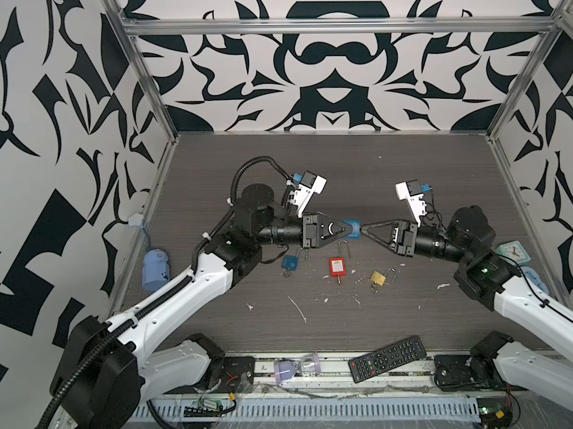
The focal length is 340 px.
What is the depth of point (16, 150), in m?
0.64
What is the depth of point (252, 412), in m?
0.71
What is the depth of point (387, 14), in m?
0.95
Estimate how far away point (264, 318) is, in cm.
84.0
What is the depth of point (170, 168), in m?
1.19
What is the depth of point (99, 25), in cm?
89.1
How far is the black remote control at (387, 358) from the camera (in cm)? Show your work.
Real size ≈ 18.2 cm
Edges: (350, 373), (424, 344)
Size in the image = √((424 - 350)² + (373 - 344)²) = 79 px
Distance = focal length × real size / size in the image = 340 × 18.2 / 79 = 78.3 cm
